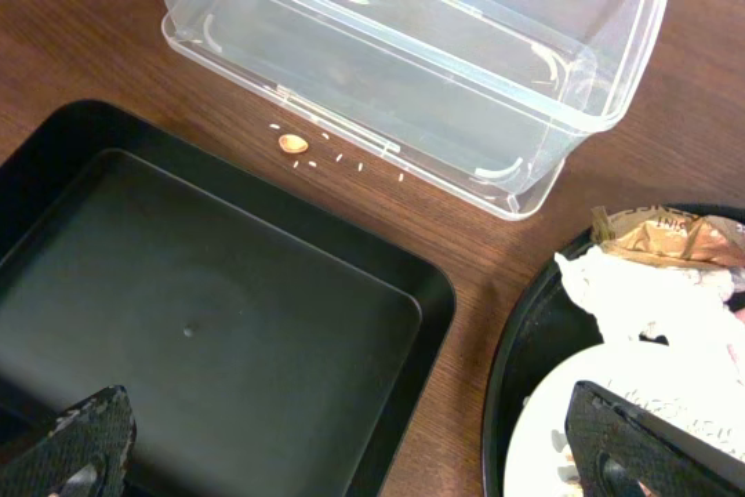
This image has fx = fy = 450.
**Question:** Turning the picture 90 degrees clockwise into portrait, which half would hold the black rectangular tray at (130,268), the bottom or top?
**Answer:** top

**Question:** Which way should the camera pan to push the small black tray at (551,329) further from the centre of the view, right or left?
**Answer:** left

**Question:** Is it false that the small black tray at (551,329) sits right of the photo's centre?
**Answer:** no

